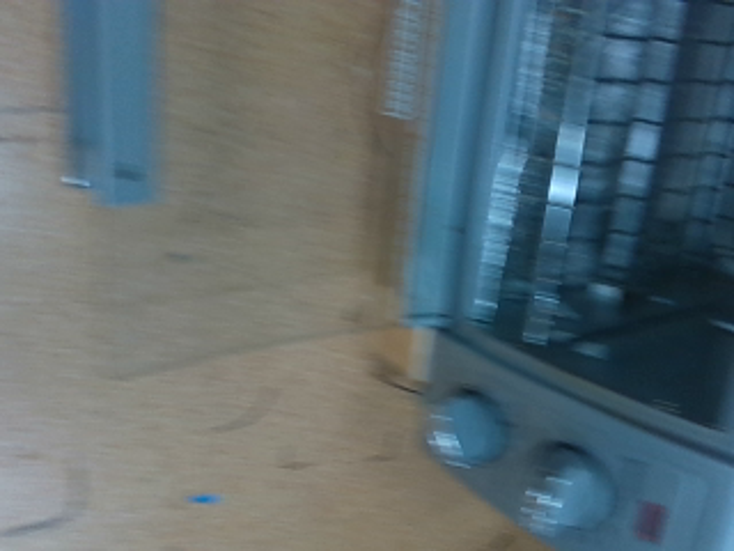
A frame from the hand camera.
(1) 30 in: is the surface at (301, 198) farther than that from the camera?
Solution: no
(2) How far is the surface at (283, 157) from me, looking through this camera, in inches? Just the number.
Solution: 15.1
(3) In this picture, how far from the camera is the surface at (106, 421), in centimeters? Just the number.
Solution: 37.9
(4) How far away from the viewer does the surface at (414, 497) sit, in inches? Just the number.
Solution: 20.7
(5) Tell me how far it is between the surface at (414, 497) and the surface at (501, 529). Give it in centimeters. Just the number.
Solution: 11.4
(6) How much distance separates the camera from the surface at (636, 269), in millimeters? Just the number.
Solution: 443
